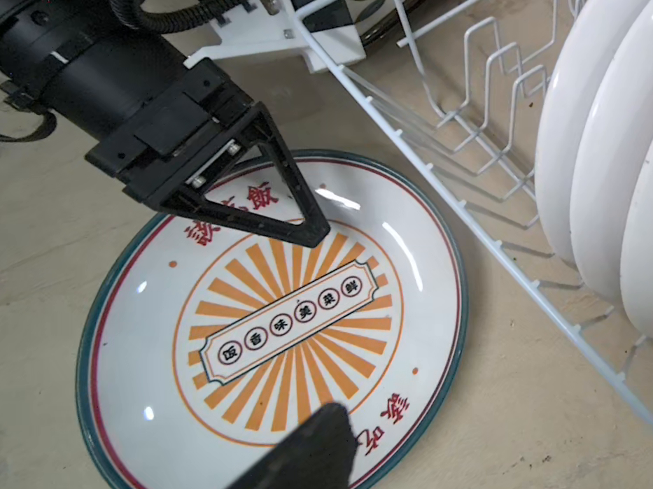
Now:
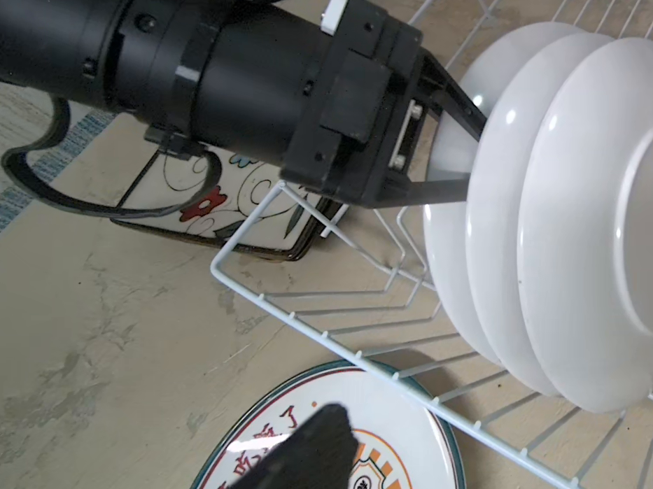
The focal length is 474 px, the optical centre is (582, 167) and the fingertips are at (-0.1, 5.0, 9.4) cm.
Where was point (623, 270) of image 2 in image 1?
out of view
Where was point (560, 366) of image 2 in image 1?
[644, 256]
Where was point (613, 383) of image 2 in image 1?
out of view
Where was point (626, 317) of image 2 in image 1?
out of view
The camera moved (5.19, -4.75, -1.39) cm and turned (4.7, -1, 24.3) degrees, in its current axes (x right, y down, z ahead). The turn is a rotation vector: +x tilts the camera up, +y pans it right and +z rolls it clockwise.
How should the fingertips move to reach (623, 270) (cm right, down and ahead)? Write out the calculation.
Match in image 1: out of view, so can't triangulate
Depth by eye: about 22.0 cm
Right of the camera: about 1.9 cm
Down from the camera: about 4.5 cm
Offset = (right, down, depth) - fingertips = (1.9, 4.5, 22.0) - (-0.1, 5.0, 9.4) = (2.0, -0.5, 12.6) cm
Between the fingers? no
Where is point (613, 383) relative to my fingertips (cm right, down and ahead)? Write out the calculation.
Match in image 1: out of view, so can't triangulate
Depth by eye: about 23.3 cm
Right of the camera: about 1.5 cm
Down from the camera: about 10.0 cm
Offset = (right, down, depth) - fingertips = (1.5, 10.0, 23.3) - (-0.1, 5.0, 9.4) = (1.6, 5.0, 13.9) cm
Between the fingers? no
